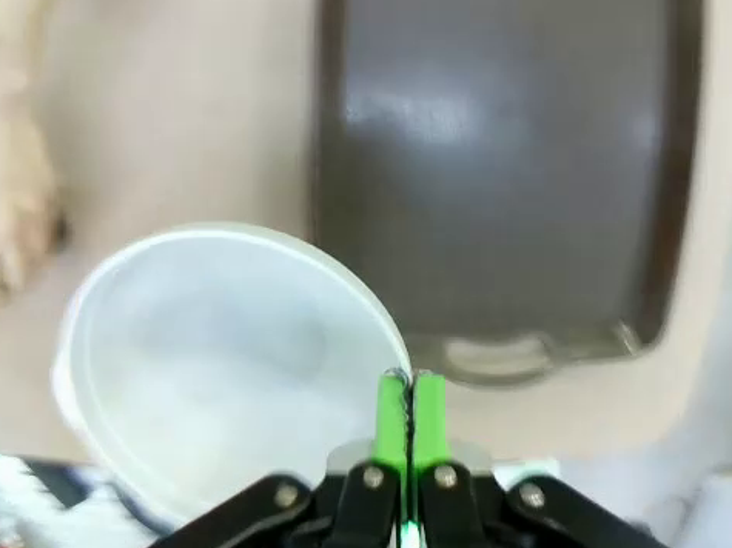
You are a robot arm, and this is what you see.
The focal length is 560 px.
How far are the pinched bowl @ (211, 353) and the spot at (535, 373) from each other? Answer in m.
0.304
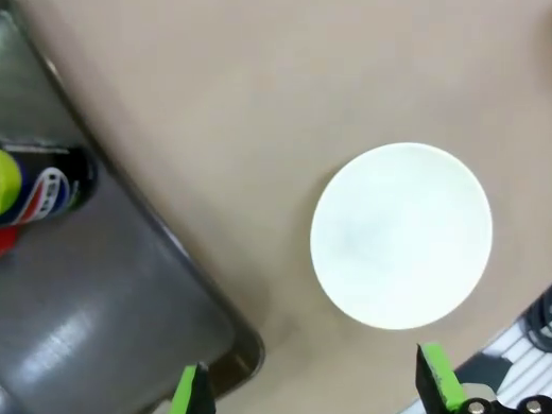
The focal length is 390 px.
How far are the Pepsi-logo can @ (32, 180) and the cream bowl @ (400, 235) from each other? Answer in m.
0.207
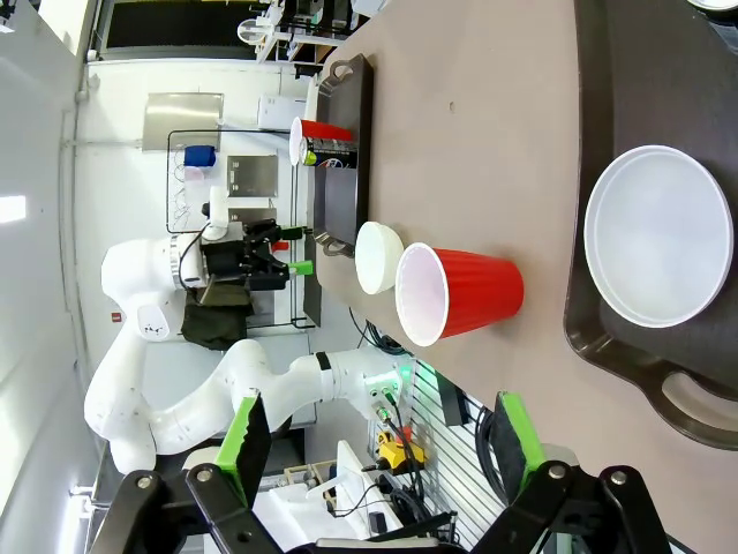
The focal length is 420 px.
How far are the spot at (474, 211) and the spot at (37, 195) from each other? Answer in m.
3.200
